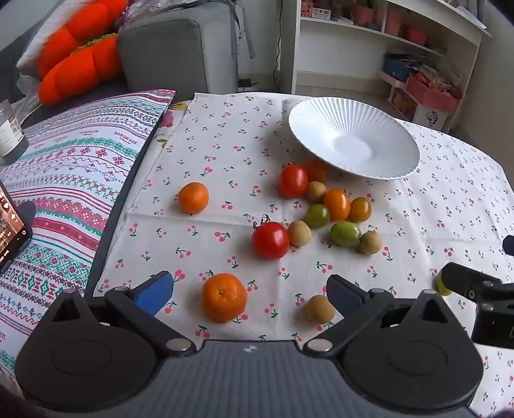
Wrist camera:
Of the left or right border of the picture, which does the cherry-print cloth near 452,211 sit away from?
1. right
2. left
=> 2
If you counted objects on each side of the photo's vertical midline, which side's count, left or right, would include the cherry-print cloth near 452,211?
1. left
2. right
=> 2
